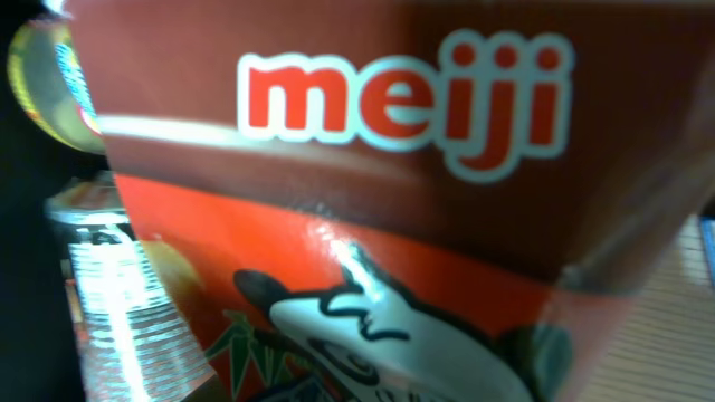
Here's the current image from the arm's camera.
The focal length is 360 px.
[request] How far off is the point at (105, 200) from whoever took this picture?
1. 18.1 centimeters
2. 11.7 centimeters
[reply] 2
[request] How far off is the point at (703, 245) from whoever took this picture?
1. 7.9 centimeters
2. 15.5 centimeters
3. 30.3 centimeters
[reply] 2
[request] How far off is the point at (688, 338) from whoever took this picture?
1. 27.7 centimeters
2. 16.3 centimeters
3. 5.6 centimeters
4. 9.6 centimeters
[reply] 2
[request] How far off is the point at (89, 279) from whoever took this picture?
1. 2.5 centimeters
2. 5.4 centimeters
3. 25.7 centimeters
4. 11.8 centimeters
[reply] 4
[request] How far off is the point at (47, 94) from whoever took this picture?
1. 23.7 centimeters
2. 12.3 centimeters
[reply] 2
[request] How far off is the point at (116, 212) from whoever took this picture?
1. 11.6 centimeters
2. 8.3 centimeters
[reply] 1
